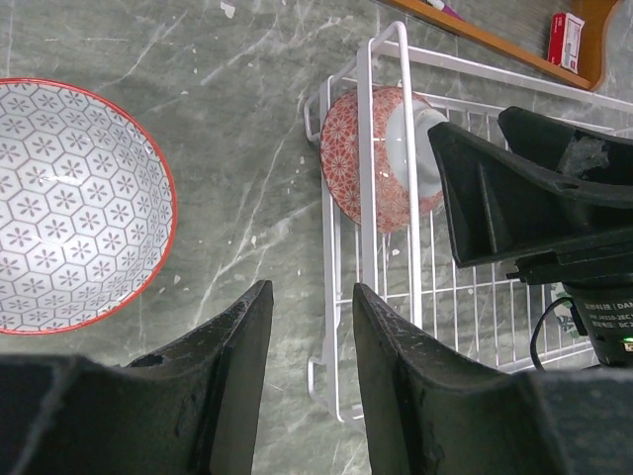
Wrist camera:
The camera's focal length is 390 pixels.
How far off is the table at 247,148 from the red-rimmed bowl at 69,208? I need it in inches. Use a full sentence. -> Taking depth into account, the red-rimmed bowl at 69,208 and the table at 247,148 are 5.6 inches apart.
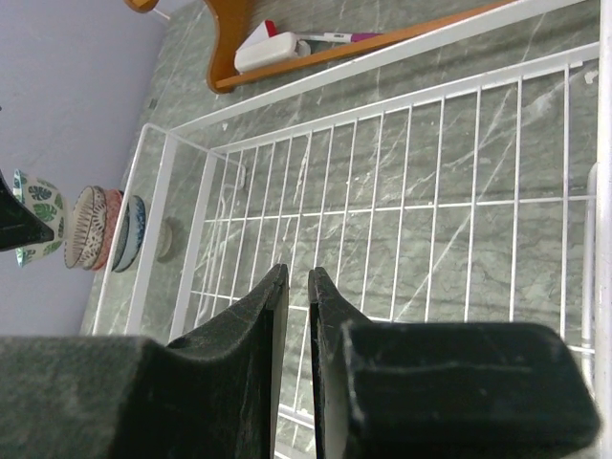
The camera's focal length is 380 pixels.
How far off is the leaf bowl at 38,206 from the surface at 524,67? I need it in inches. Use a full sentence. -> Taking depth into account, the surface at 524,67 and the leaf bowl at 38,206 are 19.8 inches apart.
